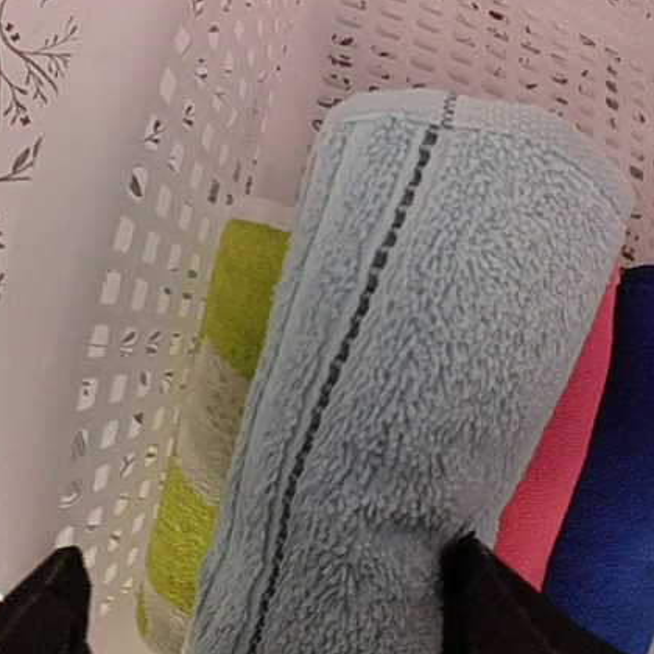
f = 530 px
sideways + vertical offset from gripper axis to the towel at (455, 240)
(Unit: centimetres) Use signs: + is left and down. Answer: (-3.0, -6.1)
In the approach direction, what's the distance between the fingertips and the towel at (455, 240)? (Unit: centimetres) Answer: 1.6
